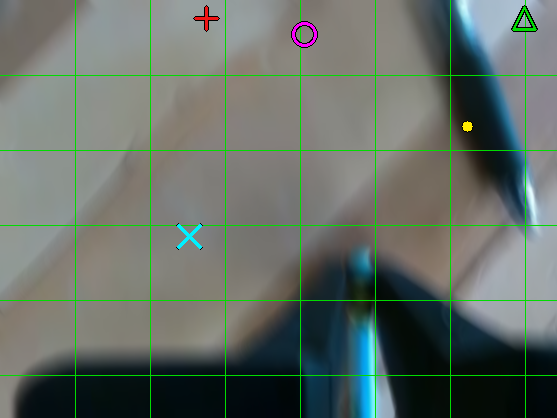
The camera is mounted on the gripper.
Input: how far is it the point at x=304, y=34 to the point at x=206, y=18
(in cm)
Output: 2.2 centimeters
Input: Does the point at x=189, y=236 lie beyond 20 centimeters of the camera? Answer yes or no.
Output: no
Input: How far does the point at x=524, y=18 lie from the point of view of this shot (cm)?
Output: 8.3 centimeters
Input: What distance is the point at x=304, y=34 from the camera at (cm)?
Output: 8.4 centimeters
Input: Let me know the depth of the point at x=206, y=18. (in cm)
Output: 8.4 centimeters
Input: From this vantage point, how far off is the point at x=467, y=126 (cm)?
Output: 8.6 centimeters
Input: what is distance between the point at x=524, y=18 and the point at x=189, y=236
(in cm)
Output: 9.4 centimeters
